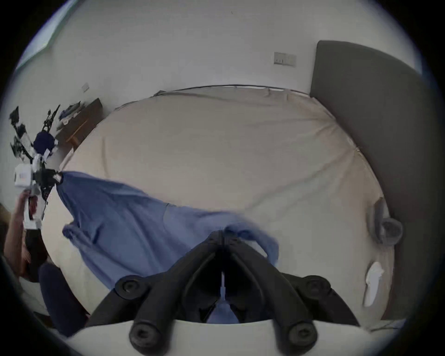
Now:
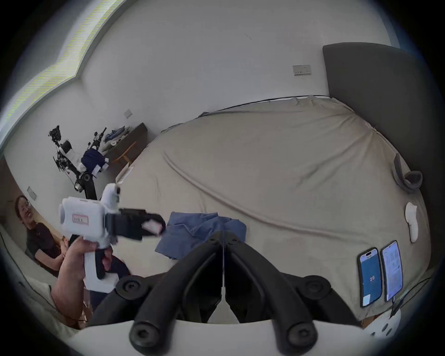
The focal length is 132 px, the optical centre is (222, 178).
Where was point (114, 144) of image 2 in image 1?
[66, 123]
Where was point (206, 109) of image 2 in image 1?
[164, 88]
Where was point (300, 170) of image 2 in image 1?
[238, 200]
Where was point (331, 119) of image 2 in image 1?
[305, 124]
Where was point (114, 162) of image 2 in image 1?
[65, 143]
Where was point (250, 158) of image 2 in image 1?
[178, 166]
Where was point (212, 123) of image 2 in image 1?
[161, 106]
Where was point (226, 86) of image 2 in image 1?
[189, 63]
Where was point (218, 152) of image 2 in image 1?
[148, 149]
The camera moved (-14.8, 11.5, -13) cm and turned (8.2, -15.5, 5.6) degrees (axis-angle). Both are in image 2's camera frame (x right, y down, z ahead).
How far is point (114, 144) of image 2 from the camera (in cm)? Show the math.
Same point in image 1: (66, 123)
Lens distortion: too large to triangulate
Estimated depth ≈ 126.2 cm
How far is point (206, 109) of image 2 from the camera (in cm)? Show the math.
Same point in image 1: (164, 88)
Lens distortion: too large to triangulate
Estimated depth ≈ 130.4 cm
